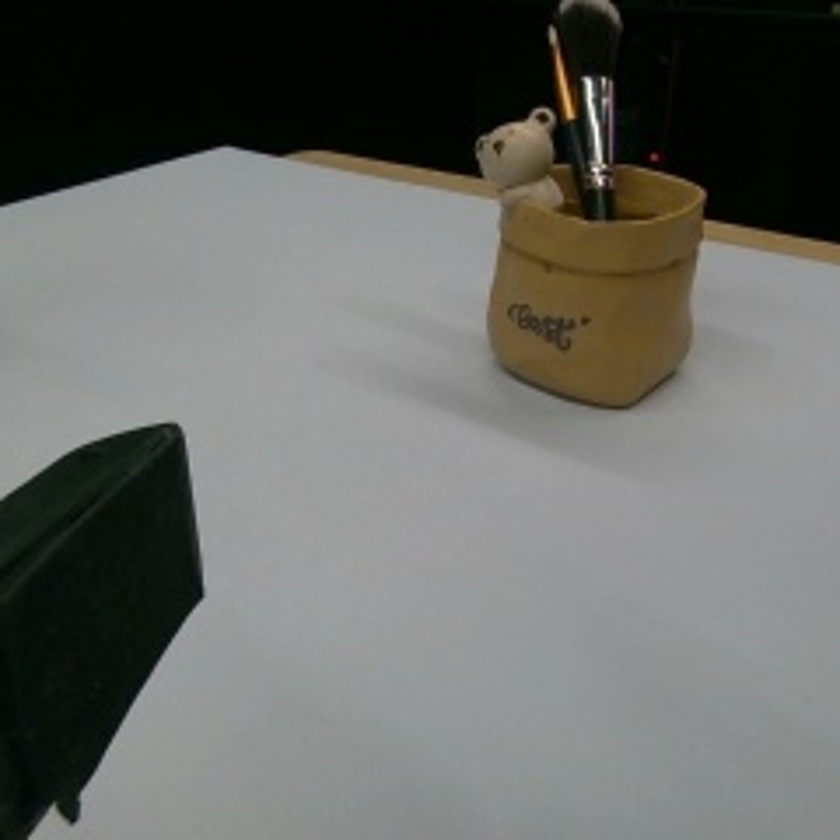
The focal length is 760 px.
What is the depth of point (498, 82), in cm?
145.5
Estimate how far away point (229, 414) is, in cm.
30.8
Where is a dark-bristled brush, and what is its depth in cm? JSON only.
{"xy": [596, 99], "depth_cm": 30.4}
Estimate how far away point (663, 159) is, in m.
2.067
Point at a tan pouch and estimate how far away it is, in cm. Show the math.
Location: (589, 288)
Edge pixels: (495, 273), (687, 292)
Apparent size = sqrt((687 - 495)^2 + (292 - 273)^2) = 193 px
Real size ≈ 7.5 cm
Distance = focal length * real size / apparent size = 760 * 7.5 / 193 = 29.5 cm
